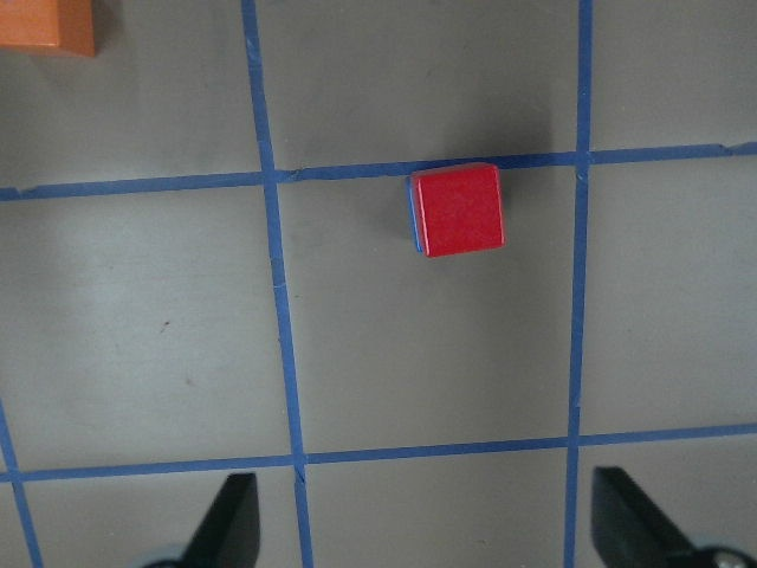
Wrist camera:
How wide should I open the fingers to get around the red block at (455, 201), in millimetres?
Around 59 millimetres across.

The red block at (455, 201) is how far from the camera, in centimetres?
36.4 centimetres from the camera.

